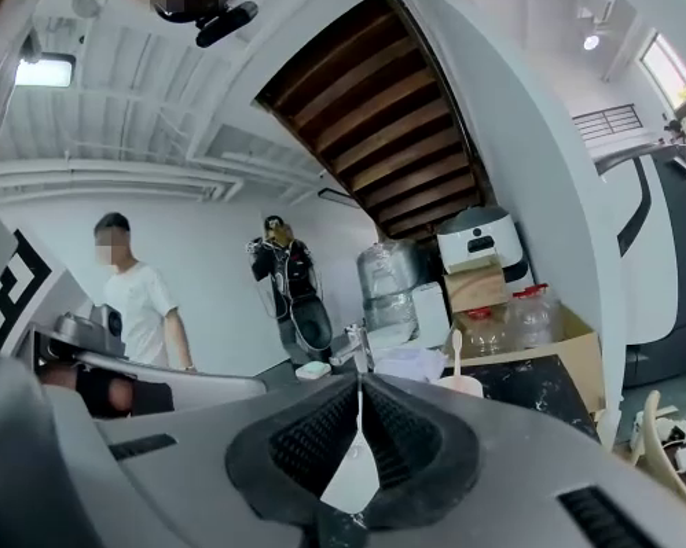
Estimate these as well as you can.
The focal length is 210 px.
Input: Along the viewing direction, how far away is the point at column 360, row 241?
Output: It's about 426.7 cm away.
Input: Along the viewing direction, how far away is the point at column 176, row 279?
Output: It's about 192.2 cm away.
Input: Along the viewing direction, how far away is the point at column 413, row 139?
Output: It's about 163.1 cm away.
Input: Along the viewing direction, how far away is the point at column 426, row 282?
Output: It's about 166.9 cm away.
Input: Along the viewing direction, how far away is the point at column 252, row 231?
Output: It's about 267.9 cm away.
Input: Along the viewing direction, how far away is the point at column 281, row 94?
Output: It's about 136.9 cm away.
